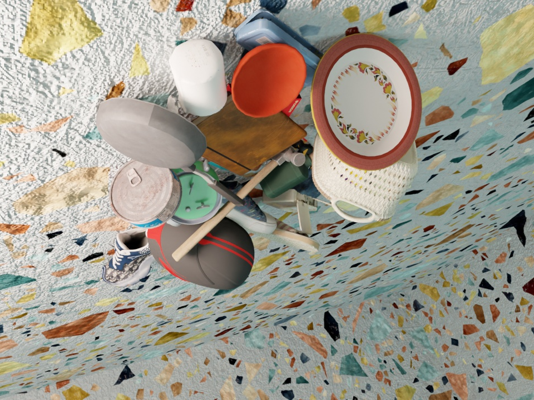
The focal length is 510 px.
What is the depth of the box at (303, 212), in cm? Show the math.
Edges: (262, 191), (330, 204)
True size across the view ≈ 17.2 cm
Size in the image = sqrt((330 - 262)^2 + (204 - 191)^2) = 69 px
Depth = focal length * true size / size in the image = 510 * 17.2 / 69 = 127.1 cm
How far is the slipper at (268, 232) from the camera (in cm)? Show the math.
Edges: (228, 214), (319, 246)
True size across the view ≈ 24.5 cm
Size in the image = sqrt((319 - 228)^2 + (246 - 214)^2) = 96 px
Depth = focal length * true size / size in the image = 510 * 24.5 / 96 = 130.2 cm
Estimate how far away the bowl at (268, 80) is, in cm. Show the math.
Edges: (231, 80), (305, 80)
True size across the view ≈ 11.1 cm
Size in the image = 305 - 231 = 74 px
Depth = focal length * true size / size in the image = 510 * 11.1 / 74 = 76.5 cm
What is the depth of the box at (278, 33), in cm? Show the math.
Edges: (243, 21), (316, 67)
True size across the view ≈ 13.7 cm
Size in the image = sqrt((316 - 243)^2 + (67 - 21)^2) = 86 px
Depth = focal length * true size / size in the image = 510 * 13.7 / 86 = 81.2 cm
